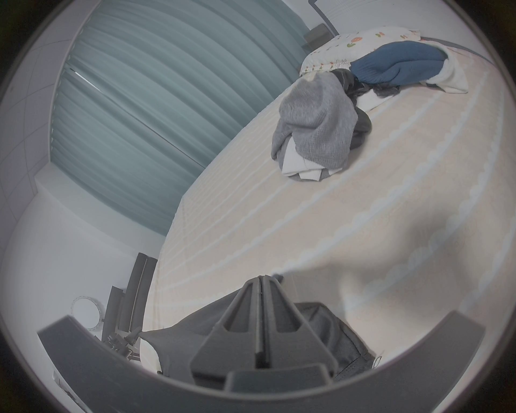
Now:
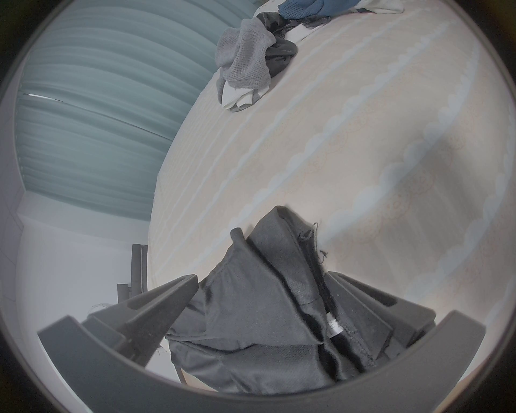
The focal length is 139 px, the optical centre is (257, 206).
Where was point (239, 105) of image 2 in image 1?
[302, 177]
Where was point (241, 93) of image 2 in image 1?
[310, 167]
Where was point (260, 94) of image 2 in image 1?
[329, 173]
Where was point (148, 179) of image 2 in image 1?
[172, 197]
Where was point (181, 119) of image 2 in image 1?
[217, 149]
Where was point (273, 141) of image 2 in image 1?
[349, 250]
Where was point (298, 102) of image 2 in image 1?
[382, 210]
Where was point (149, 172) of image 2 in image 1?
[174, 190]
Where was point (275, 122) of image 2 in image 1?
[352, 225]
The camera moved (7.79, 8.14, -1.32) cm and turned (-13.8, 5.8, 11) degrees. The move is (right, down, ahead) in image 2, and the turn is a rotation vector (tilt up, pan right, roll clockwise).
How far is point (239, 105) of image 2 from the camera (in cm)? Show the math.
Same point in image 1: (302, 177)
Lens distortion: too large to triangulate
Estimated depth ≈ 24.2 cm
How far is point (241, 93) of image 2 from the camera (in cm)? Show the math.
Same point in image 1: (310, 167)
Lens distortion: too large to triangulate
Estimated depth ≈ 21.5 cm
